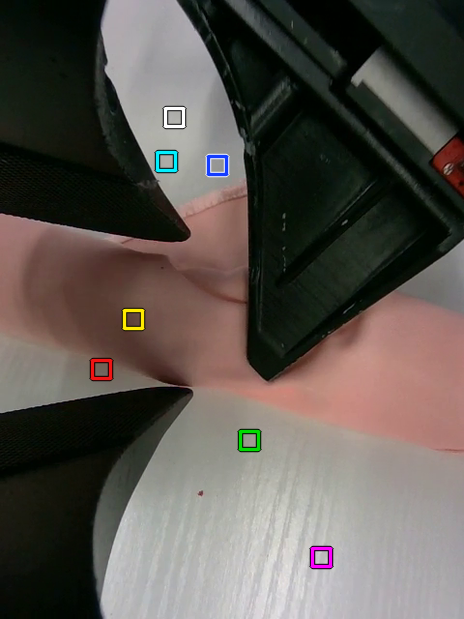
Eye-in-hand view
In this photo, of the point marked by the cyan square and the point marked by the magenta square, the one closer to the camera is the point marked by the magenta square.
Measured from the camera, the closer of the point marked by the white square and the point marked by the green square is the point marked by the green square.
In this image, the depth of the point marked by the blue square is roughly 0.20 m.
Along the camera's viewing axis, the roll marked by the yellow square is 0.15 m out.
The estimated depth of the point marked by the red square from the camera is 0.16 m.
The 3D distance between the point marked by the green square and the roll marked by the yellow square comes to 0.07 m.
